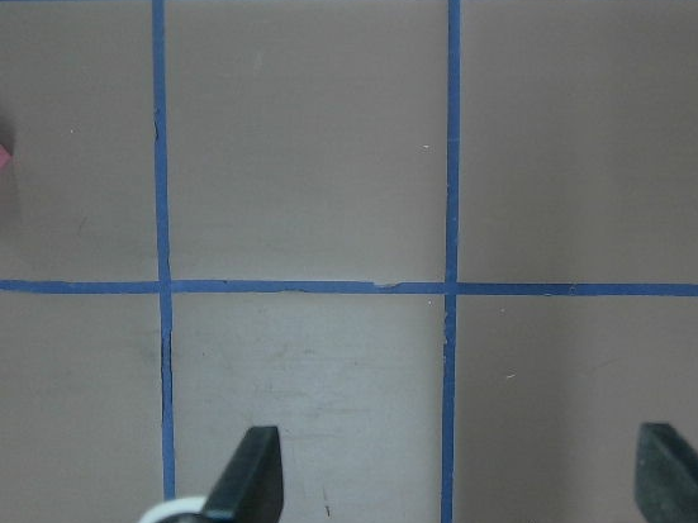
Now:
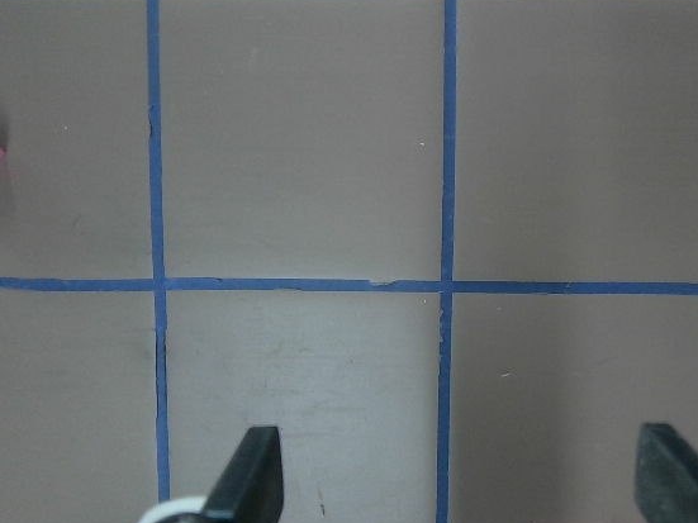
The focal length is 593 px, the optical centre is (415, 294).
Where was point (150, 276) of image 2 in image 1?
[155, 279]
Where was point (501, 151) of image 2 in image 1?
[504, 153]
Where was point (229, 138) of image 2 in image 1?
[234, 141]
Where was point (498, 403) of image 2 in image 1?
[502, 404]
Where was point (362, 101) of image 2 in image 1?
[367, 104]
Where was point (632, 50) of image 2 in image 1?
[636, 52]
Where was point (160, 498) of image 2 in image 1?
[164, 499]
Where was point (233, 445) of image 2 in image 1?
[238, 446]
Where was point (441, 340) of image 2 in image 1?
[445, 341]
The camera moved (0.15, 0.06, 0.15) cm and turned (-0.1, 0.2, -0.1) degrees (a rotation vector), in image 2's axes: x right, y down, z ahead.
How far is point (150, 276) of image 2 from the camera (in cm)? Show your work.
Match in image 1: (155, 279)
Lens distortion: small
Corrected for the turn = (155, 279) rotated by (0.1, -0.2, 0.1) degrees = (153, 277)
Disparity in x = 153 − 150 = 3 px, too small to triangulate
Depth ≈ 49.4 cm
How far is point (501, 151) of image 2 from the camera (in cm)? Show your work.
Match in image 1: (504, 153)
Lens distortion: small
Corrected for the turn = (504, 153) rotated by (0.1, -0.2, 0.1) degrees = (502, 152)
Disparity in x = 502 − 501 = 1 px, too small to triangulate
Depth ≈ 47.9 cm
